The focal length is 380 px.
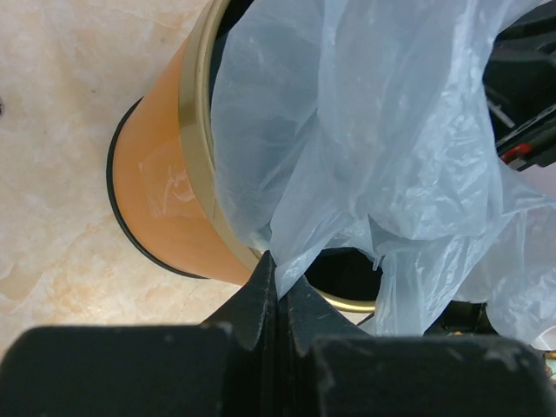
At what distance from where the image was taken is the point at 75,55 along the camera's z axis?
1.246ft

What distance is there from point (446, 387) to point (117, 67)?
446mm

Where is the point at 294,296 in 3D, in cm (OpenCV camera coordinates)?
(0.4, 2.3, 9.8)

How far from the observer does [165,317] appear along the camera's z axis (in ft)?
1.35

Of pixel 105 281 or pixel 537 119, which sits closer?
pixel 537 119

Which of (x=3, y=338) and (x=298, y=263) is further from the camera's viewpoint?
(x=3, y=338)

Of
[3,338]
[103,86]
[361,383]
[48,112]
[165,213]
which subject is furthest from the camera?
[103,86]

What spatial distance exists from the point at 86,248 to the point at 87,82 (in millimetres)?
169

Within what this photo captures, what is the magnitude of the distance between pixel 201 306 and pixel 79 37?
12.39 inches

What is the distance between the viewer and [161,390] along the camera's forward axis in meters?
0.03

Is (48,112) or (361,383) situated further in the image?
(48,112)

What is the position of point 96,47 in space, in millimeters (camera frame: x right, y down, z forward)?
(-190, -169, 390)

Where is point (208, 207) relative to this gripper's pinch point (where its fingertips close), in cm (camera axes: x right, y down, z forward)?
(-3.5, -2.0, 3.7)

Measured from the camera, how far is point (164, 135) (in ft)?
0.70

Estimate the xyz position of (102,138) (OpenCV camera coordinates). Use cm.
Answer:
(-18.2, -7.3, 38.9)

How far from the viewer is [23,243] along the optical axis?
0.35 metres

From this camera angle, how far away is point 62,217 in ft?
1.20

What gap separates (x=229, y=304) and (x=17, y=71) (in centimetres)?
38.4

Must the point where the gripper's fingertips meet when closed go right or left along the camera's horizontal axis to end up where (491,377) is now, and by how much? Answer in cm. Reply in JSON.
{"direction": "right", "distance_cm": 1.8}

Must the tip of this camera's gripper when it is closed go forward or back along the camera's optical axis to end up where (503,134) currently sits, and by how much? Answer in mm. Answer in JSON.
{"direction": "forward", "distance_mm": 62}

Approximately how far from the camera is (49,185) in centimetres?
36.2

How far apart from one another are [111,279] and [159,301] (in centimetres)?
5.6

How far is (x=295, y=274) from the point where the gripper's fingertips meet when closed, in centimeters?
3.5

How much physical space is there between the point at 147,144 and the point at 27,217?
0.19 metres

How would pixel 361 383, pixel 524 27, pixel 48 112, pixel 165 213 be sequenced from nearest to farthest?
pixel 361 383, pixel 524 27, pixel 165 213, pixel 48 112

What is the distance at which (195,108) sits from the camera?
0.17 m

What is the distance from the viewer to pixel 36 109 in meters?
0.36
